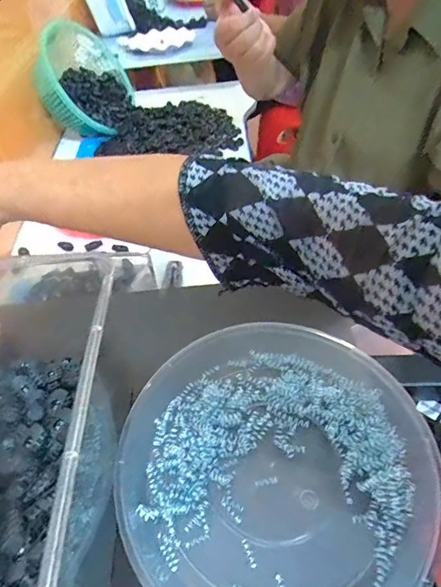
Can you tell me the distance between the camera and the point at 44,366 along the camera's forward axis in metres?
0.352

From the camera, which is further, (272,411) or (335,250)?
(272,411)

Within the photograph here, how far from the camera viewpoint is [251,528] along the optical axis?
29.2 centimetres

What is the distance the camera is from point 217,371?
0.376 metres

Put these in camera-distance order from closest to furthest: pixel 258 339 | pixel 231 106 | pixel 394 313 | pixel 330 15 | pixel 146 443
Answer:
pixel 394 313, pixel 146 443, pixel 258 339, pixel 330 15, pixel 231 106

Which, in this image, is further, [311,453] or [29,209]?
[311,453]

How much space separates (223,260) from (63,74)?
0.880 meters

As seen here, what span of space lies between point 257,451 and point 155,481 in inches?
3.39

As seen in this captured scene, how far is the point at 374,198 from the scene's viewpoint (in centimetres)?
20.9

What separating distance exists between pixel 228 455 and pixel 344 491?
3.67 inches

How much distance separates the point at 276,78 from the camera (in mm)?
770

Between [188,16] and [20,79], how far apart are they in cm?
72.3

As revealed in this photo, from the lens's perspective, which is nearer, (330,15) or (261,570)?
(261,570)

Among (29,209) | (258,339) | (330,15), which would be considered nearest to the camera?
(29,209)

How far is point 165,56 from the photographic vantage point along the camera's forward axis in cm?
106.9

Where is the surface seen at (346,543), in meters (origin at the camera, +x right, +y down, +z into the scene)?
(0.090, 0.179, 0.280)

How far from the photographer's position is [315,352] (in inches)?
14.43

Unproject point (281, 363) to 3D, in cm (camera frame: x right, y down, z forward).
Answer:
(5.8, 6.8, 37.6)

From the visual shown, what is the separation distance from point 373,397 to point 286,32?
70.1 cm

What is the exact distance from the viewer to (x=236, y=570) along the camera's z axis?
275 mm

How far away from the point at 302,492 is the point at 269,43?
0.564 meters

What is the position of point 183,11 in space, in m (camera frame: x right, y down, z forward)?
(-0.128, -0.978, 1.354)

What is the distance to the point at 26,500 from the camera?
23.1cm
